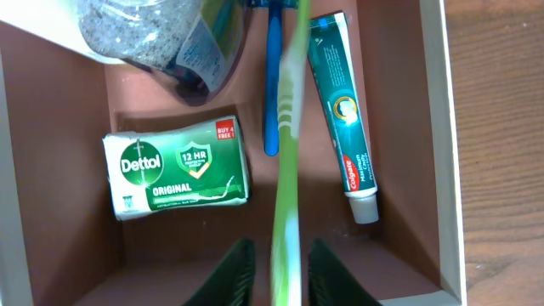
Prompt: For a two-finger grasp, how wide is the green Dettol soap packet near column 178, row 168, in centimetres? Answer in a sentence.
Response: The width across the green Dettol soap packet near column 178, row 168 works out to 4.6 cm.

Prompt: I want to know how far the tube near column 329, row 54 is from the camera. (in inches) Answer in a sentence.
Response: The tube near column 329, row 54 has a depth from the camera of 7.3 in.

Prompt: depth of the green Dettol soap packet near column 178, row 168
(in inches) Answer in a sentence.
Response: From the lens, the green Dettol soap packet near column 178, row 168 is about 6.5 in away.

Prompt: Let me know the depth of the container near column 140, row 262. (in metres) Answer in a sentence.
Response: Along the camera's viewing axis, the container near column 140, row 262 is 0.198 m out.

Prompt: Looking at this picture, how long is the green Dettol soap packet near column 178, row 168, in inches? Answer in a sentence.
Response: The overall length of the green Dettol soap packet near column 178, row 168 works out to 3.3 in.

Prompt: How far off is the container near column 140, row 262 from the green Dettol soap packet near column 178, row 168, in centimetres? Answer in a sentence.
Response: The distance of the green Dettol soap packet near column 178, row 168 from the container near column 140, row 262 is about 8.6 cm.

